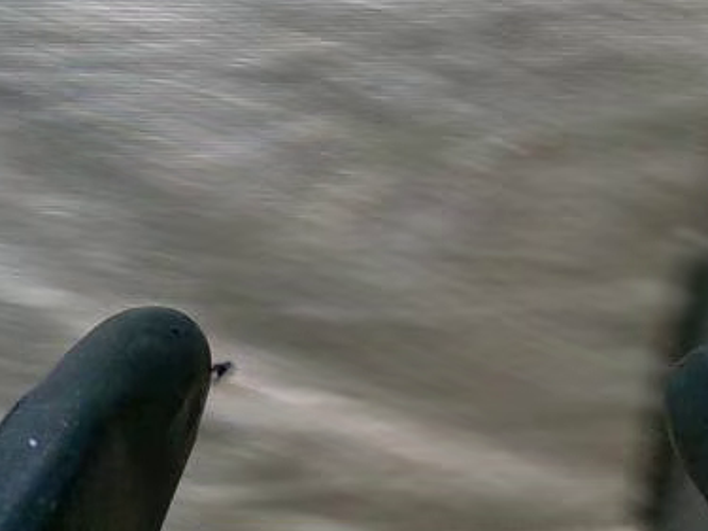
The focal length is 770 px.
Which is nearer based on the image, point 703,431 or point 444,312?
point 703,431

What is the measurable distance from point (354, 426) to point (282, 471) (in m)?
0.03

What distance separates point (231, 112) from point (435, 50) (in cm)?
6.4

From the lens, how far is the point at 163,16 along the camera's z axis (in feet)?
0.76

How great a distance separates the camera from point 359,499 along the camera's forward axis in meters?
0.28

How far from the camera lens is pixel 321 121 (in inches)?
9.21

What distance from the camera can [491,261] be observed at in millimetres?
242

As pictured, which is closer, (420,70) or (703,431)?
(703,431)

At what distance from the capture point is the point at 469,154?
0.23m

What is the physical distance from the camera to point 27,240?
263mm

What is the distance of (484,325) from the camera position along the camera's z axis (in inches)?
9.81

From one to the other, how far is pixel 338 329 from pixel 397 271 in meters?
0.03

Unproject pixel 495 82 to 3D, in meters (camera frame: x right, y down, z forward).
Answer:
(0.042, -0.054, 0.225)

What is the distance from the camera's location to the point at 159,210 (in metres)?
0.25

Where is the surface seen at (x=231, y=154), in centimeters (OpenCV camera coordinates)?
(-3.8, -3.4, 24.0)

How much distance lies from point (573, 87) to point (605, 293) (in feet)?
0.22

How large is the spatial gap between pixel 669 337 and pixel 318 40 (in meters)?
0.15

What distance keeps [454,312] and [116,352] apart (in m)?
0.18

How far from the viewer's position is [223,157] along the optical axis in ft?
0.79

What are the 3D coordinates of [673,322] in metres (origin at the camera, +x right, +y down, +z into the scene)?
(0.105, 0.019, 0.246)

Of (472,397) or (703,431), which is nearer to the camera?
(703,431)
